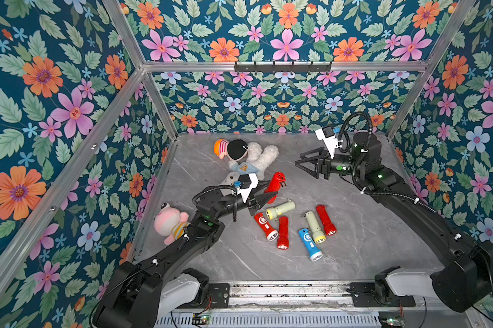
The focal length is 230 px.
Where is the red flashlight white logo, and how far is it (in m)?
(272, 235), 0.844 m
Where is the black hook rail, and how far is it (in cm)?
(254, 68), 93.5 cm
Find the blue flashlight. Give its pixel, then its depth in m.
(315, 255), 0.796 m
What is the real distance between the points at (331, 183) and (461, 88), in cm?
59.3
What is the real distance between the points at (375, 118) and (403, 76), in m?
0.244
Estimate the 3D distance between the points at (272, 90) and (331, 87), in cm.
27.3
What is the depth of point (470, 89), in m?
0.771
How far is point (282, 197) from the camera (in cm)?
98.9
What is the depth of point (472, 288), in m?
0.403
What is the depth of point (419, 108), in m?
1.031
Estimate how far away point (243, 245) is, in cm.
86.1
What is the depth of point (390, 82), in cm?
102.5
